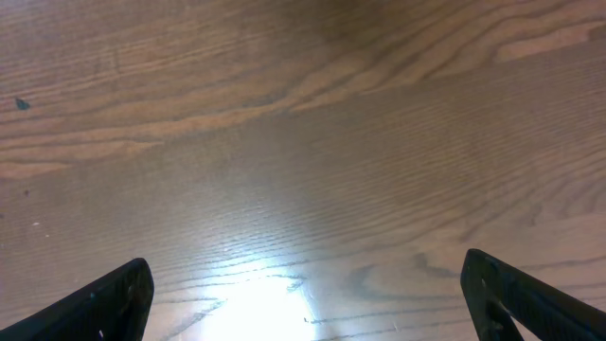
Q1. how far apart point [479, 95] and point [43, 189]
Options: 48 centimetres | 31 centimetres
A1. 48 centimetres

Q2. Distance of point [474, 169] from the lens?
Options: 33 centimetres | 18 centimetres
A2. 33 centimetres

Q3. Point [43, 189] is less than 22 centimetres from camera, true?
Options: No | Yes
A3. No

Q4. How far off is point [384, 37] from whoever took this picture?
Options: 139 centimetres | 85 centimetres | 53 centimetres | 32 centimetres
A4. 32 centimetres

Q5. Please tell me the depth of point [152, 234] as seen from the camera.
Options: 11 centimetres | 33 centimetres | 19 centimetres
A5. 33 centimetres

